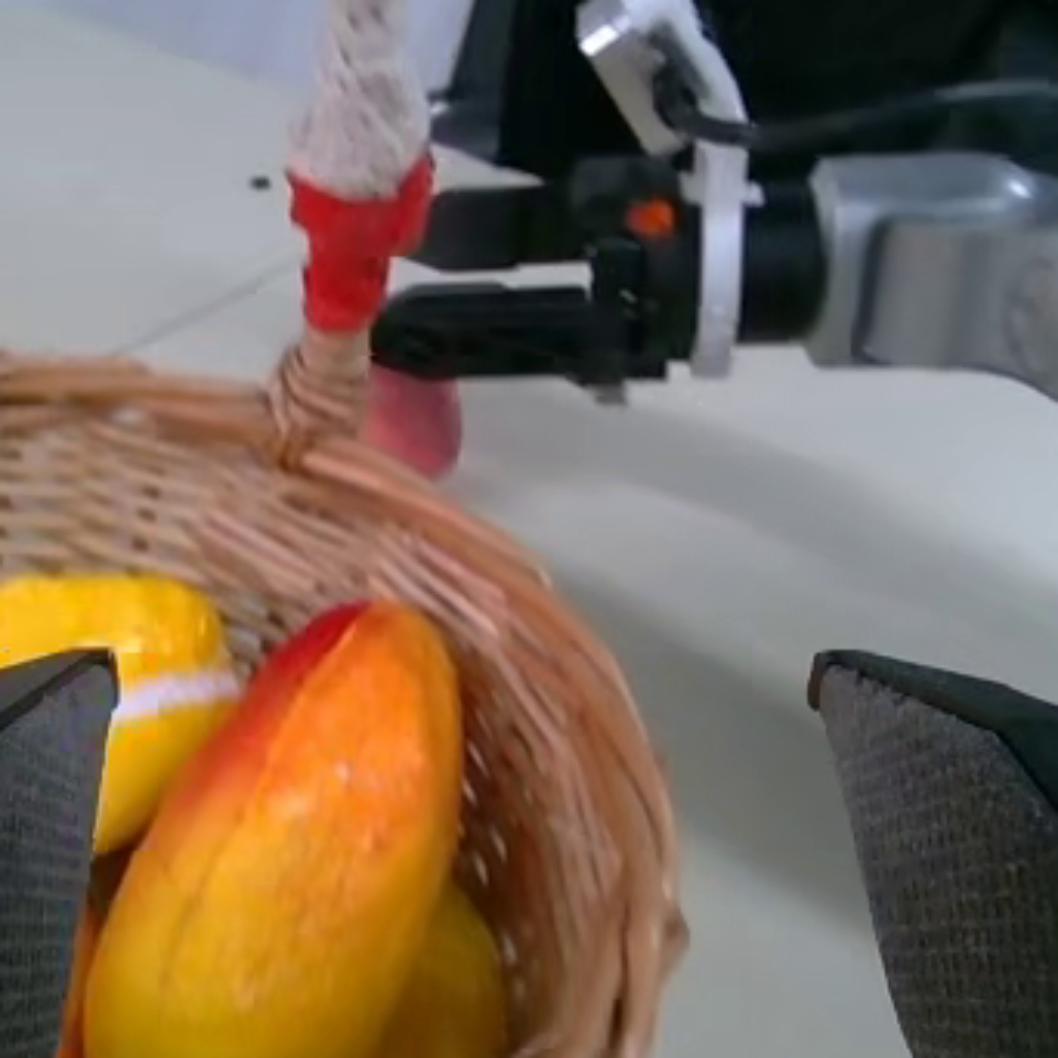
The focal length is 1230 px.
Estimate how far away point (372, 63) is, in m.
0.186
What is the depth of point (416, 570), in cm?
24.0
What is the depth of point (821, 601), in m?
0.402
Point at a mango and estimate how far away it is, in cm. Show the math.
Location: (283, 883)
Opposite edges: (144, 840), (409, 972)
Size in pixels = √((409 - 144)² + (972 - 840)²) = 296 px
Actual size ≈ 4.8 cm
Distance = focal length · actual size / size in pixels = 1230 · 4.8 / 296 = 19.9 cm
